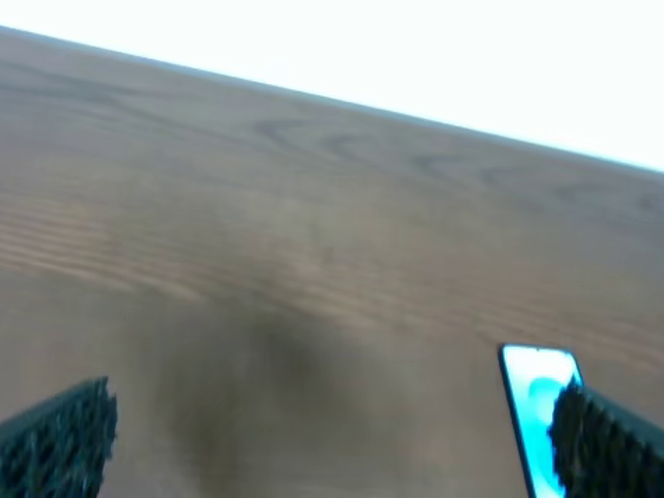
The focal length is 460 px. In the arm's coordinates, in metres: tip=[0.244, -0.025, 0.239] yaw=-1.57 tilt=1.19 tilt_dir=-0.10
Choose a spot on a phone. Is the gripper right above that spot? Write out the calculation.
Phone: at (540, 370)
Where the gripper would land: below the image
Offset right in the image ≈ 0.240 m
Offset up in the image ≈ 0.146 m
Image right, in the arm's axes = (cos(yaw), sin(yaw)) = (cos(-1.57), sin(-1.57)) = (0.001, -1.000)
Image up, in the arm's axes = (-sin(yaw), cos(yaw)) = (1.000, 0.001)
Move = offset right × image right + offset up × image up = 0.240 × (0.001, -1.000) + 0.146 × (1.000, 0.001) = (0.146, -0.240) m
New position = tip + move = (0.244, -0.025) + (0.146, -0.240) = (0.390, -0.265) m
Distance to move = √(0.146² + (-0.240)²) = 0.281 m
Lined up (within 0.02 m)? 0.281 ≥ 0.02, so no
